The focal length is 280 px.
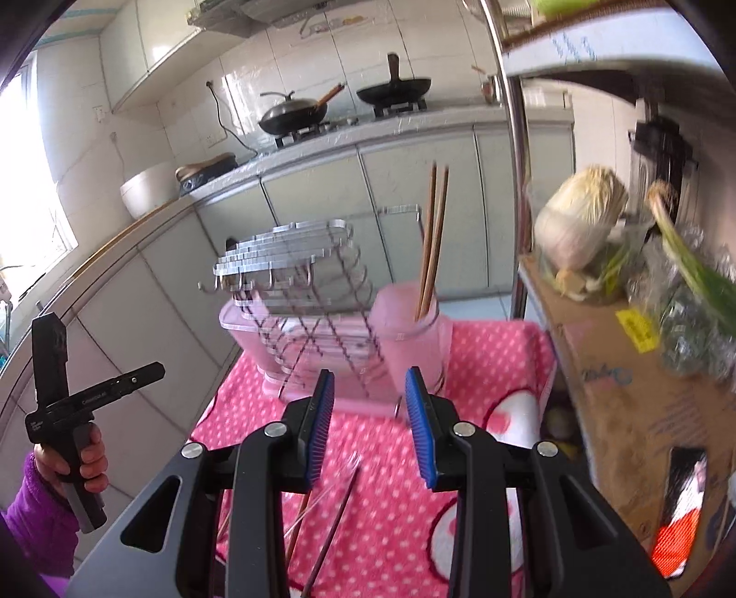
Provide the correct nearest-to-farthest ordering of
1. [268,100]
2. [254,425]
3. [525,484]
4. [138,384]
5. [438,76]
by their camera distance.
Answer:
[525,484]
[138,384]
[254,425]
[438,76]
[268,100]

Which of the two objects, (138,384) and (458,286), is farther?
(458,286)

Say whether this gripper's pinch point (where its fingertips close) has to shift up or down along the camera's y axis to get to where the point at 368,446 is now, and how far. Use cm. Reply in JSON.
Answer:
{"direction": "down", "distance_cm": 13.9}

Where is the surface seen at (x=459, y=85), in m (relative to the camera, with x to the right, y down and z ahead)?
(0.446, -1.075, 1.037)

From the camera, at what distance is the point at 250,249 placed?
26.1 cm

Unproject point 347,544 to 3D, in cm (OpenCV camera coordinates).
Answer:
(-2.3, 25.9, 22.2)

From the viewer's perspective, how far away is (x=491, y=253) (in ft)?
3.363

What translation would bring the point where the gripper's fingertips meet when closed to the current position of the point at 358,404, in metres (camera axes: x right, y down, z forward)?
(-0.014, 0.087, 0.205)

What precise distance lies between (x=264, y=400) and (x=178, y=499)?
40.6cm

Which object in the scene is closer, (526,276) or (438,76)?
(526,276)

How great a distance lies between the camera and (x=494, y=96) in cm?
84.2

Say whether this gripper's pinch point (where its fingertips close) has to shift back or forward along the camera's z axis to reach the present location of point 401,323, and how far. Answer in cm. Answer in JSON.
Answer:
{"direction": "forward", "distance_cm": 10.8}

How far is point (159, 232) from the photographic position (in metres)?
0.859

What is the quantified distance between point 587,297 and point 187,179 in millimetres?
1412

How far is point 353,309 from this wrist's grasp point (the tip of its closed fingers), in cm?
13.2

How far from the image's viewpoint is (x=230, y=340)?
125.1cm

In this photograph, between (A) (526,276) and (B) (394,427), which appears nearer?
(B) (394,427)

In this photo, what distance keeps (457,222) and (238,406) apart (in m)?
0.900

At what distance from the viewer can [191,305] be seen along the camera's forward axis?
102.1cm

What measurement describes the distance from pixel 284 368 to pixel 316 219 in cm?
78.6

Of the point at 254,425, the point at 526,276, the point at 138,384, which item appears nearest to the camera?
the point at 138,384

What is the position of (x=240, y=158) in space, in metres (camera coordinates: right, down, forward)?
(-0.762, -0.859, 1.404)

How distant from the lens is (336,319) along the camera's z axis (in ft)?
0.855

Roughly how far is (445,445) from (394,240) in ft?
3.344

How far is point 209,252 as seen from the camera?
3.772 feet

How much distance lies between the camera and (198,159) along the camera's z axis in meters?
1.423

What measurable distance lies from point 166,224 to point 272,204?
0.458 meters
